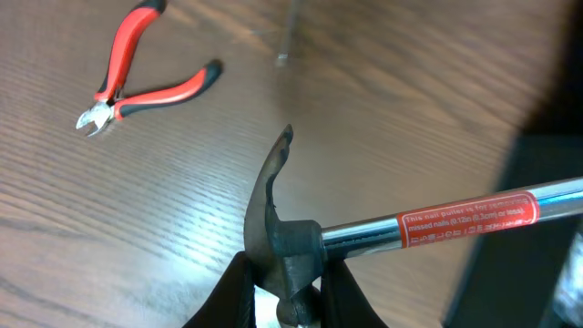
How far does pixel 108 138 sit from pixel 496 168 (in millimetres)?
313

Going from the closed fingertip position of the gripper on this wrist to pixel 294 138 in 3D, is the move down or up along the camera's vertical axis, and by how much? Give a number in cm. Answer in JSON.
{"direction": "up", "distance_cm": 5.4}

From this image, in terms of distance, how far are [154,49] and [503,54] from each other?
0.271 m

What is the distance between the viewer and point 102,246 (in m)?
0.234

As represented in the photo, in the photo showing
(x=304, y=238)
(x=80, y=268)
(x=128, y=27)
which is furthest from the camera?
(x=80, y=268)

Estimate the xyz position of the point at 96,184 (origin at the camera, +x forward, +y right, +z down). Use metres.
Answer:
(0.227, -0.153, 0.015)

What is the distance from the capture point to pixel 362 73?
0.752 feet

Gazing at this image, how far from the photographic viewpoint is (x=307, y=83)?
22.7cm

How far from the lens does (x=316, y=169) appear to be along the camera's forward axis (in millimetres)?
237

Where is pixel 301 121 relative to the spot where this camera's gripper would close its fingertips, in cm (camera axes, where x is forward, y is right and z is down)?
(13.6, 0.7, -6.7)

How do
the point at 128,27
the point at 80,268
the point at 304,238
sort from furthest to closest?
the point at 80,268 → the point at 128,27 → the point at 304,238

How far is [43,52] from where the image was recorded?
0.691ft

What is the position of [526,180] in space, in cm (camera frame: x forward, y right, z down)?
(22.1, 17.6, 1.2)

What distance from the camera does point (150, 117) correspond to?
0.222 m

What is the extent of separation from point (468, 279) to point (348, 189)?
0.427ft

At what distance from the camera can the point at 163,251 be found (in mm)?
238

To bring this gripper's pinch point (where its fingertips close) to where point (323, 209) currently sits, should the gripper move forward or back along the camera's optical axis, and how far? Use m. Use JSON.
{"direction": "forward", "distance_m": 0.147}

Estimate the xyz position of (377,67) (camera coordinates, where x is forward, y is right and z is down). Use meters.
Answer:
(0.229, 0.065, -0.075)

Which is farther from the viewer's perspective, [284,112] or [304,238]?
[284,112]

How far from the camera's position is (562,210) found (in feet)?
0.247

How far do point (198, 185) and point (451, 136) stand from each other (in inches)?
8.20

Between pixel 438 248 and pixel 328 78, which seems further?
pixel 438 248

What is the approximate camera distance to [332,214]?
244mm

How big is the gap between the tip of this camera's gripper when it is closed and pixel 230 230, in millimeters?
154

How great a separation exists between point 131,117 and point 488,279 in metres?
0.303

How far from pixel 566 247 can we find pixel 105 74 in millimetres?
331
